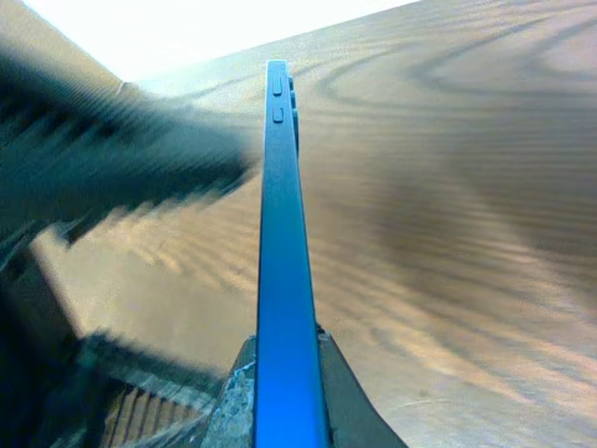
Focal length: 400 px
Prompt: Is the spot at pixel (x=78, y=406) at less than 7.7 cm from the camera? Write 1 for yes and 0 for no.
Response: 0

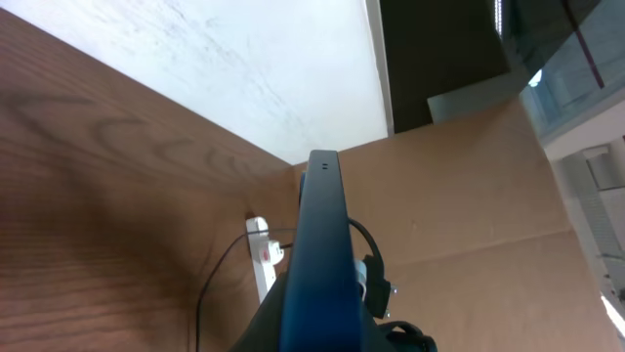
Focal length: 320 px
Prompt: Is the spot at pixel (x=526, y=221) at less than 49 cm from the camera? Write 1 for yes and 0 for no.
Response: 0

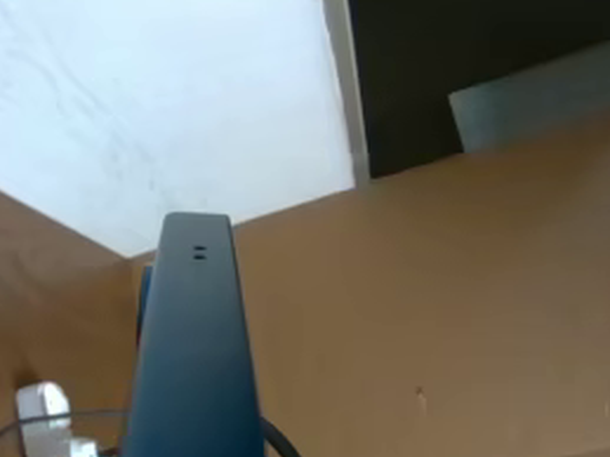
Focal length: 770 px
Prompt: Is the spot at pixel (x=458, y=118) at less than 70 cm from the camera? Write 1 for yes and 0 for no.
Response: 0

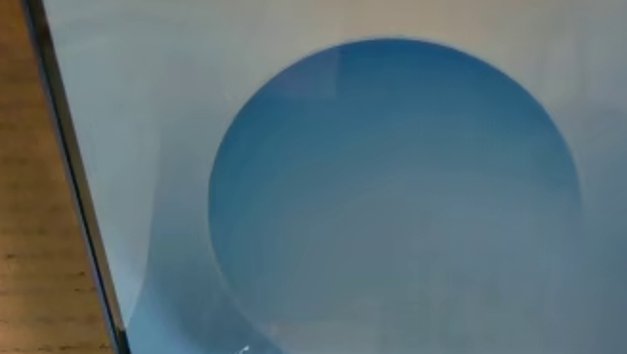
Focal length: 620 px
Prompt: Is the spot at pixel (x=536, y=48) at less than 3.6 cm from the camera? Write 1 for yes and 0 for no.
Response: 0

